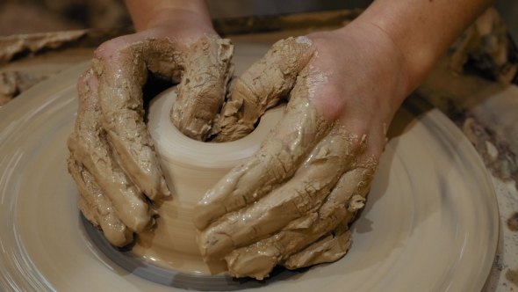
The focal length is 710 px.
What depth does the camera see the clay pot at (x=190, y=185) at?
~43.0 cm.
